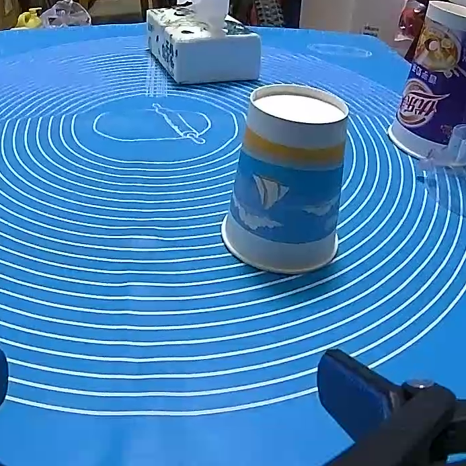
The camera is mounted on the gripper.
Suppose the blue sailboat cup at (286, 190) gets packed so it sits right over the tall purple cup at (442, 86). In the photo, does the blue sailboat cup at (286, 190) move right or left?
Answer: Right
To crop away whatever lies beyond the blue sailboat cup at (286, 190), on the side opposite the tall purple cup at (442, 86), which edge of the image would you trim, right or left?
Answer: Left
